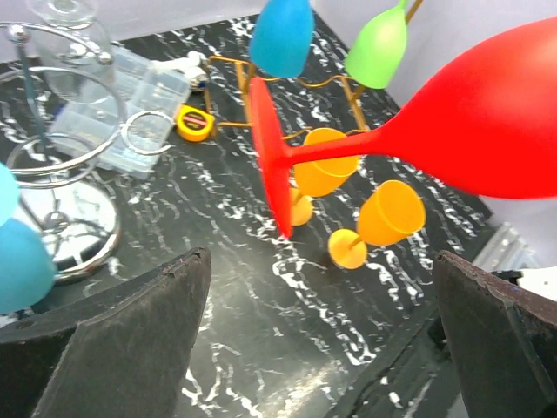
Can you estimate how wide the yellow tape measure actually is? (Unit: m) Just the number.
0.062
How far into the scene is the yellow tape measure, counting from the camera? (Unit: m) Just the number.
0.630
